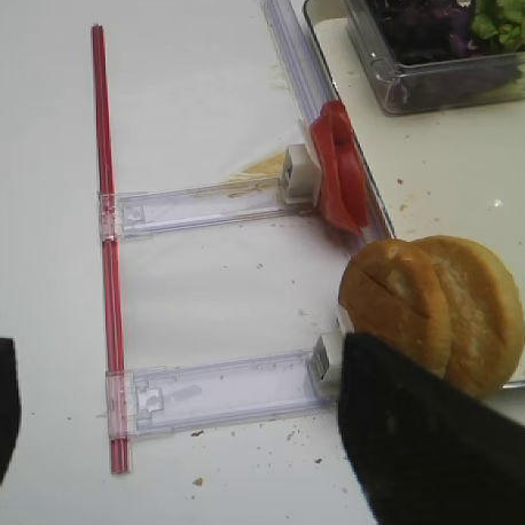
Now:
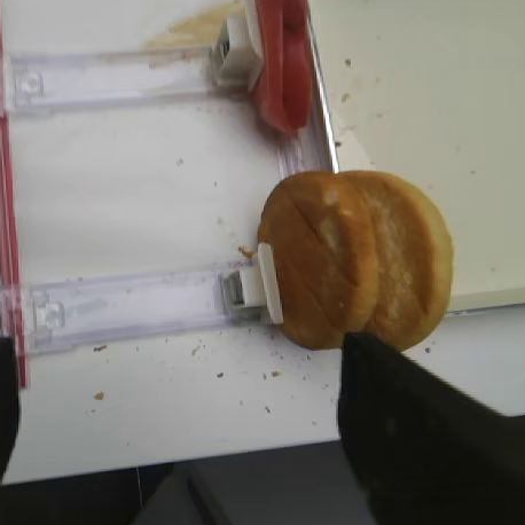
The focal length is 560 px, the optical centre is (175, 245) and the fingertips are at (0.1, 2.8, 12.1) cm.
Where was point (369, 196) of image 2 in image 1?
[430, 255]
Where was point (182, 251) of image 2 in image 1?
[269, 340]
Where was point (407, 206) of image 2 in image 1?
[464, 252]
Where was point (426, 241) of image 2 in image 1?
[487, 277]
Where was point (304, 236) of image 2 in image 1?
[376, 295]
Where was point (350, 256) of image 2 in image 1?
[417, 293]
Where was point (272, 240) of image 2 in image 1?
[349, 310]
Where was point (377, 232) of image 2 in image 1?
[443, 282]
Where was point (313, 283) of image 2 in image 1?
[392, 335]
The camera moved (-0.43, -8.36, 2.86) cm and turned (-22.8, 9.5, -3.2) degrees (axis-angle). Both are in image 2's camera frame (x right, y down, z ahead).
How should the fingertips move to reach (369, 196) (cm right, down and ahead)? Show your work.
In image 1: (430, 255)
Lens distortion: small
Without the rotation = (430, 255) rotated by (22.8, -9.5, 3.2) degrees = (343, 40)
Shift in y = 40 - 196 = -156 px
Pixels from centre = 40 - 245 = -205 px
Depth = (focal length · move down - pixels from centre · move ahead) / shift = (560 · (-8.36) - (-205) · 2.86) / (-156) = (-4681.6 - (-586.3)) / (-156) = -4095.3 / (-156) = 26.3 cm
Right of the camera = (x - centre x) · depth / focal length = (369 - 175) · 26.3 / 560 = 9.1 cm
Down from the camera = (y - centre y) · depth / focal length = (196 - 245) · 26.3 / 560 = -2.3 cm
Offset = (right, down, depth) - fingertips = (9.1, -2.3, 26.3) - (0.1, 2.8, 12.1) = (9.0, -5.1, 14.2) cm
Between the fingers? no
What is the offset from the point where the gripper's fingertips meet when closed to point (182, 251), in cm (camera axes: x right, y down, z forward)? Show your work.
In image 1: (269, 340)
Lens distortion: small
Without the rotation = (269, 340) rotated by (22.8, -9.5, 3.2) degrees = (176, 116)
Shift in y = 116 - 251 = -135 px
Pixels from centre = 116 - 245 = -129 px
Depth = (focal length · move down - pixels from centre · move ahead) / shift = (560 · (-8.36) - (-129) · 2.86) / (-135) = (-4681.6 - (-368.94)) / (-135) = -4312.66 / (-135) = 31.9 cm
Right of the camera = (x - centre x) · depth / focal length = (182 - 175) · 31.9 / 560 = 0.4 cm
Down from the camera = (y - centre y) · depth / focal length = (251 - 245) · 31.9 / 560 = 0.3 cm
Offset = (right, down, depth) - fingertips = (0.4, 0.3, 31.9) - (0.1, 2.8, 12.1) = (0.3, -2.5, 19.8) cm
Between the fingers? no
